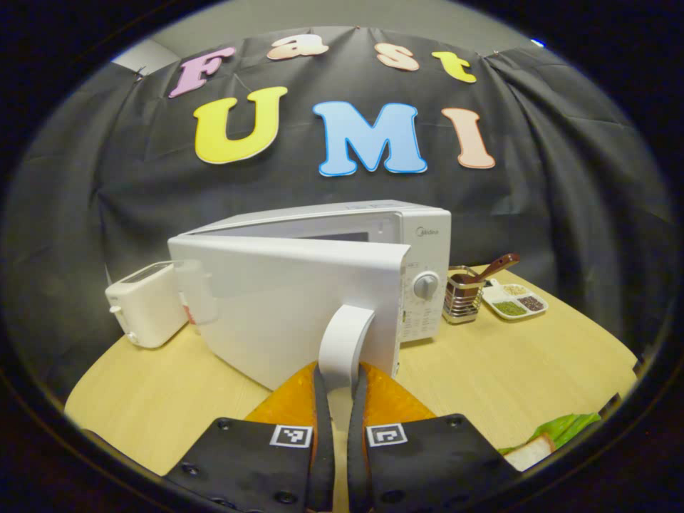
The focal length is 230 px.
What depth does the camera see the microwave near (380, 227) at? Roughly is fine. 31 cm
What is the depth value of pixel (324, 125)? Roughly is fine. 62 cm
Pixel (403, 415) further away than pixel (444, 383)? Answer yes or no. no
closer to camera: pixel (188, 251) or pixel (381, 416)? pixel (381, 416)
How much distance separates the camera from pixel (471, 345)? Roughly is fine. 36 cm
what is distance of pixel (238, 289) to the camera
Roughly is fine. 19 cm
